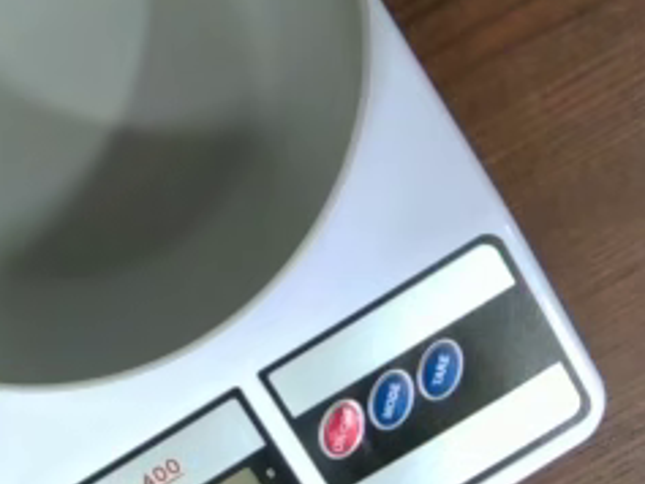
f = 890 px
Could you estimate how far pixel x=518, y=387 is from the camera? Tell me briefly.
Roughly 232 mm from the viewpoint.
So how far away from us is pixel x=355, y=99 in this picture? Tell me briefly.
I'd estimate 155 mm.
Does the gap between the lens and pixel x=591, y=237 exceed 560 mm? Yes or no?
no
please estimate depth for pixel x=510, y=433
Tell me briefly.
234 mm, roughly.
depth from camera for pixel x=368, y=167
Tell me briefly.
Approximately 220 mm.
